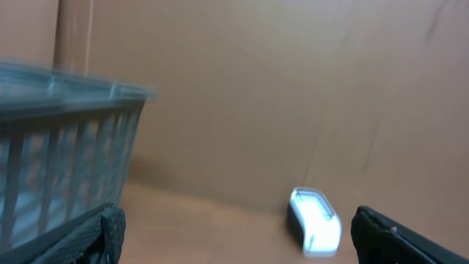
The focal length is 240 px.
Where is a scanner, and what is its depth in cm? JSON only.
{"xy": [315, 219], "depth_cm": 51.6}
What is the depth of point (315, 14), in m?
0.570
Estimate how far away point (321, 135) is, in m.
0.614
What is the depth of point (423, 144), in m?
0.602
